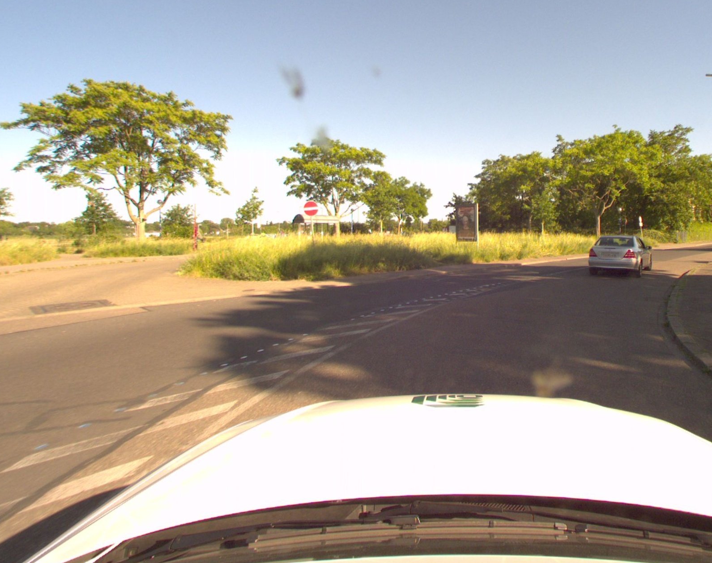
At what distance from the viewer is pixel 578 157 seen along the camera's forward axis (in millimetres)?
40144

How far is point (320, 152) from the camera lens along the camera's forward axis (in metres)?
44.4

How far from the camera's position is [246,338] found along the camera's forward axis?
22.6 ft

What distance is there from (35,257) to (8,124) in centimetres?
975

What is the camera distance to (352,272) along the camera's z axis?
16.3 metres

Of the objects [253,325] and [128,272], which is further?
[128,272]

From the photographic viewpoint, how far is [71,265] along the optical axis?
83.2 ft

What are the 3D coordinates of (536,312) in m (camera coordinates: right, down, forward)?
(3.52, 0.61, 8.00)

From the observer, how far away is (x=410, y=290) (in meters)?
11.6

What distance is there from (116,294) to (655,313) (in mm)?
13015

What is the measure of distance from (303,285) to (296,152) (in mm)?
35750

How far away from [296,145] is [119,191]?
18.4 meters

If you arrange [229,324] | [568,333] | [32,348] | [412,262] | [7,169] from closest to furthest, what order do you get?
[568,333] → [32,348] → [229,324] → [412,262] → [7,169]

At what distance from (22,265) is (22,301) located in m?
15.1

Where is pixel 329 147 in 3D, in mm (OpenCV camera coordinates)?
(-2436, -13324, 43808)

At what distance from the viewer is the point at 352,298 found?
408 inches

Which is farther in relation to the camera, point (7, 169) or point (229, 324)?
point (7, 169)

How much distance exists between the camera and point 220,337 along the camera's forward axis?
695 cm

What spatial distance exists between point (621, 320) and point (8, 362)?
883 cm

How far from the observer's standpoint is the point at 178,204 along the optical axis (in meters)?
82.9

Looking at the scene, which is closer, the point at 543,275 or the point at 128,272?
the point at 543,275

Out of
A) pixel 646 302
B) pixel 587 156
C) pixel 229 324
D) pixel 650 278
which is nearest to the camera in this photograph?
pixel 229 324

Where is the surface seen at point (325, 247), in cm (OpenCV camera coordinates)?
(-108, -137, 1811)
